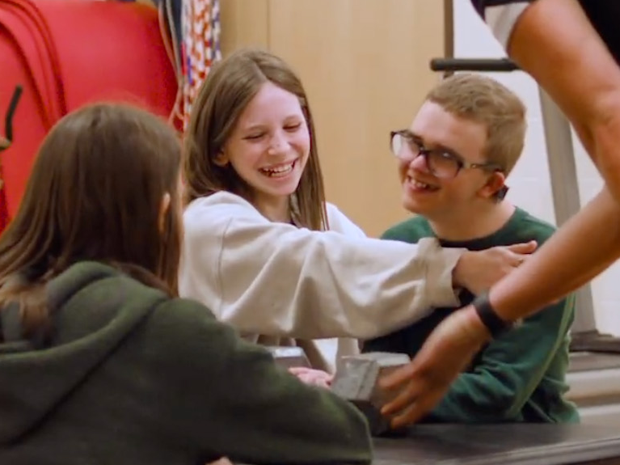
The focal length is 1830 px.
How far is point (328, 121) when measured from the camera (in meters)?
6.47

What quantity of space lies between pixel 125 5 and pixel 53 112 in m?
0.67

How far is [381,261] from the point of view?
8.13 feet

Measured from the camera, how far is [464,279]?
239 centimetres

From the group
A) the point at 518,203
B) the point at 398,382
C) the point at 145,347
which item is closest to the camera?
the point at 145,347

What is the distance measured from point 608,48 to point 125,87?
4602mm

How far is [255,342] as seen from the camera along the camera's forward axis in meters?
2.60

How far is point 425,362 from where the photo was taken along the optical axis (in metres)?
2.27

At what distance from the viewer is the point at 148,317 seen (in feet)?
6.35

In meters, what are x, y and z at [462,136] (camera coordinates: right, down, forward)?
(0.21, -0.13, 2.53)

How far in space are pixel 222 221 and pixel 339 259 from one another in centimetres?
21

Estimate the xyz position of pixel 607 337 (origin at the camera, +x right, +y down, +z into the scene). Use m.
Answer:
(0.91, 0.32, 5.62)

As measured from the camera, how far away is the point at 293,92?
2.81 meters

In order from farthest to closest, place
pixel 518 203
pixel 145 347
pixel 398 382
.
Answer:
pixel 518 203 → pixel 398 382 → pixel 145 347

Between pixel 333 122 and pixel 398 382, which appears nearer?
pixel 398 382

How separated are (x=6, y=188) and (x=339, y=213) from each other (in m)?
3.13

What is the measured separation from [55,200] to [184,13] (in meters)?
4.59

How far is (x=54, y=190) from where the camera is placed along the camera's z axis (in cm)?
204

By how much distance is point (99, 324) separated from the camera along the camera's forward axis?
1.94 metres

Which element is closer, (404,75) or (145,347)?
(145,347)

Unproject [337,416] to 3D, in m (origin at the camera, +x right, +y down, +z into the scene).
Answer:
(0.03, 0.20, 2.03)

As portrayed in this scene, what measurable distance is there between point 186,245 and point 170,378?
71 centimetres
